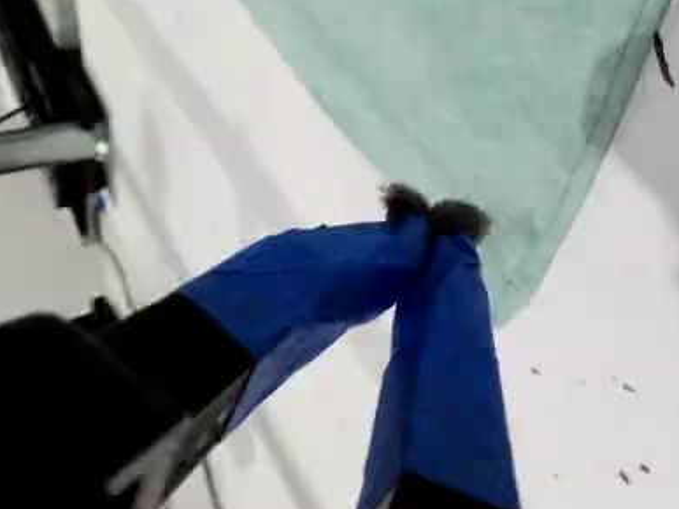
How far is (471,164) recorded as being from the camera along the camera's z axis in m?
0.213

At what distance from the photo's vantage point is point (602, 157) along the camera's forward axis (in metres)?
0.177

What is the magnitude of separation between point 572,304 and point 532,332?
1.7 centimetres

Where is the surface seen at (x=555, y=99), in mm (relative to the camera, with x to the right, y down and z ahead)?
(46, -33, 183)

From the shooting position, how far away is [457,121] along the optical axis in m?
0.213

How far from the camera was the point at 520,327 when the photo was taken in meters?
0.214

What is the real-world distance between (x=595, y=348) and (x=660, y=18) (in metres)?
0.075

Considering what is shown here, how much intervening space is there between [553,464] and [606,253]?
0.064 metres

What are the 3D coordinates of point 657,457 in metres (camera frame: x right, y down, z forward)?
(0.071, 0.046, 0.187)

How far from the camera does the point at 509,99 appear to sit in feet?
0.641

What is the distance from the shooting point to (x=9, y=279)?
103.0 centimetres

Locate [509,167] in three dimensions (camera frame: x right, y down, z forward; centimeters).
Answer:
(4.0, -2.1, 20.2)

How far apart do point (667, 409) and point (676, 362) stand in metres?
0.012

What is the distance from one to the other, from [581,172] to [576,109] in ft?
0.044

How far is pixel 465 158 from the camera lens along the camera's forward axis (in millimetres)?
214

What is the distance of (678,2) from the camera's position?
15.2 cm

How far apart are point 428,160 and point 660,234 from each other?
2.91 inches

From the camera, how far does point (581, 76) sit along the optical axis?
0.175 m
